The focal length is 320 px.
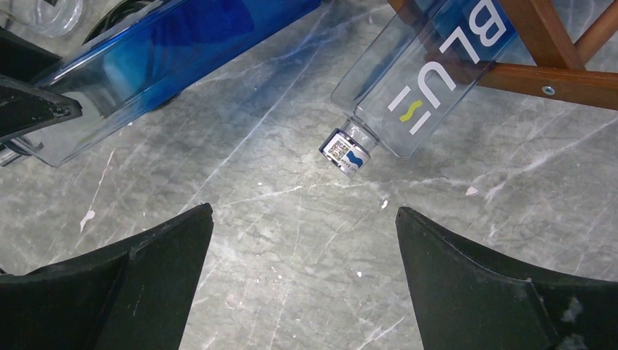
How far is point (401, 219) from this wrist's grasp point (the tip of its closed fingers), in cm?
4.5

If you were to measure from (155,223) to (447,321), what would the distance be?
1.161 ft

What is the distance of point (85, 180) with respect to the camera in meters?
0.407

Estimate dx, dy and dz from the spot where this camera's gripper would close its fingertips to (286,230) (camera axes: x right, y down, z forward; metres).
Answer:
(-0.023, 0.038, 0.168)

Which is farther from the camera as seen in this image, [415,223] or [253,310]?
[253,310]

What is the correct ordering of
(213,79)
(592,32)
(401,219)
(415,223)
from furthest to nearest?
(213,79) > (592,32) > (401,219) > (415,223)

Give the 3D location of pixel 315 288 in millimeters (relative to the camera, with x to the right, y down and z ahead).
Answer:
(0, 109, 300)

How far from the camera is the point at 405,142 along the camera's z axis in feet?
0.703

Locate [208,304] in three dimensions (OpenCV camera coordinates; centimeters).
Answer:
(-11.2, 13.8, 33.1)

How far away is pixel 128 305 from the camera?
0.277 feet

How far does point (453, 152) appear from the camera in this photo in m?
0.281

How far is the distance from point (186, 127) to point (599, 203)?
0.400m

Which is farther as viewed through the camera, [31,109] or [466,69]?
[31,109]

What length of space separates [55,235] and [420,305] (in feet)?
1.581

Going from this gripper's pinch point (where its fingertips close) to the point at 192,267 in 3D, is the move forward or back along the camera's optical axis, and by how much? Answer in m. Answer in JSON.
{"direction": "back", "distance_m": 0.022}

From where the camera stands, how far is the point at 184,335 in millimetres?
335

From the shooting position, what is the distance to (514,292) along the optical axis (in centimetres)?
6.0

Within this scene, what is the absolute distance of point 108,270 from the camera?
3.01 inches

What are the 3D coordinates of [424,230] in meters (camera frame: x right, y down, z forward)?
(0.039, 0.020, 0.111)

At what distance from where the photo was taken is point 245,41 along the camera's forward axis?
266mm

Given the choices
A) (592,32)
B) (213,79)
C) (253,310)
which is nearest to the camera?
(592,32)

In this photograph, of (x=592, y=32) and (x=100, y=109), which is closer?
(x=592, y=32)

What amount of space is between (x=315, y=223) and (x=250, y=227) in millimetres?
71

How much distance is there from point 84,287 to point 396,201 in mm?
254

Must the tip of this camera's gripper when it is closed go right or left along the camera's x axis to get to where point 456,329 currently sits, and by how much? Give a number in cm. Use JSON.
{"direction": "right", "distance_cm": 4.4}

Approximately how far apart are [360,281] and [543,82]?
0.679ft

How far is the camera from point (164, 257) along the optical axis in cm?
10.3
